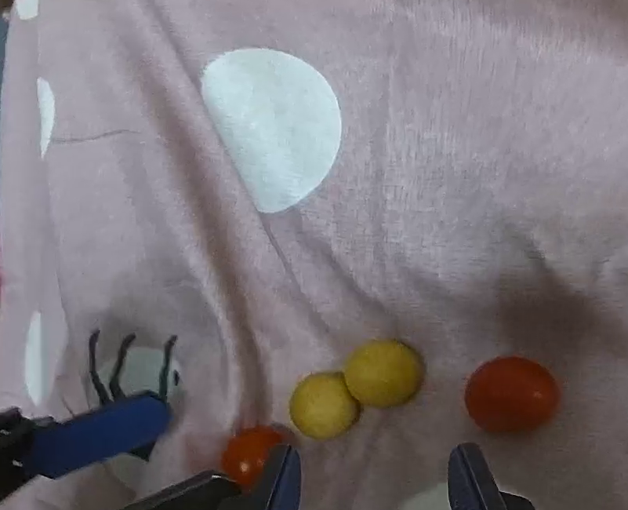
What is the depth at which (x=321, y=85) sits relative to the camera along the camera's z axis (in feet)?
0.61

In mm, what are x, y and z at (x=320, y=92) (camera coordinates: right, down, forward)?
(1, -65, 187)

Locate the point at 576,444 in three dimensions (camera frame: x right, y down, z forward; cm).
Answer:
(8.2, 5.8, 12.6)

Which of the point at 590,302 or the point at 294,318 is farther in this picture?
the point at 294,318

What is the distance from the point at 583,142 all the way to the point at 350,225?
0.299 ft

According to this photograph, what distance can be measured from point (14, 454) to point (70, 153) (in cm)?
16.6

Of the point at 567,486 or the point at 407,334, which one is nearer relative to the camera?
the point at 567,486

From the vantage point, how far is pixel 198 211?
0.687 ft

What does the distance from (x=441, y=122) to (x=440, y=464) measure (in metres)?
0.12

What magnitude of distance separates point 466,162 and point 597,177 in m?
0.05

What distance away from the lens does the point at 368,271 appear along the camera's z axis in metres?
0.18

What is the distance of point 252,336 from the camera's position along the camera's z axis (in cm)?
20.0

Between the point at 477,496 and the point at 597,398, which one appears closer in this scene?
the point at 477,496

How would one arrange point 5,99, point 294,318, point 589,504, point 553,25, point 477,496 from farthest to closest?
1. point 5,99
2. point 294,318
3. point 553,25
4. point 589,504
5. point 477,496

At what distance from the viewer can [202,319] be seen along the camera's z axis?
0.20m

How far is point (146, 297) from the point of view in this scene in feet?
0.72

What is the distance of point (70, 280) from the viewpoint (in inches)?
9.30

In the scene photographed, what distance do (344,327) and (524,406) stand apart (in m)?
0.08

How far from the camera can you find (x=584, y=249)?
5.24 inches

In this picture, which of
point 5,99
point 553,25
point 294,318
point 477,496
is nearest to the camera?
point 477,496

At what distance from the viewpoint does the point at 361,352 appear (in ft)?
0.57

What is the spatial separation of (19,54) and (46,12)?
0.11 metres

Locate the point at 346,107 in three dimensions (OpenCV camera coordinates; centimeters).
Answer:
(1.2, -5.8, 18.3)
